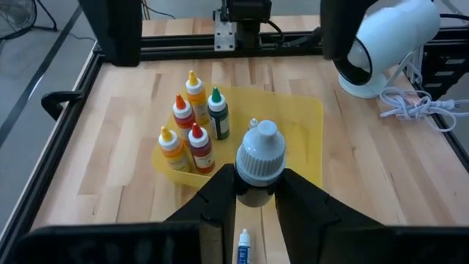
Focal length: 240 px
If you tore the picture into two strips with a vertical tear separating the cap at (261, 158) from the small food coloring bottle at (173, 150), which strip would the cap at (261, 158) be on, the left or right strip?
right
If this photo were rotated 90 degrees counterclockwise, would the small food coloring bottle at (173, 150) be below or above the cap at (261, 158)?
below
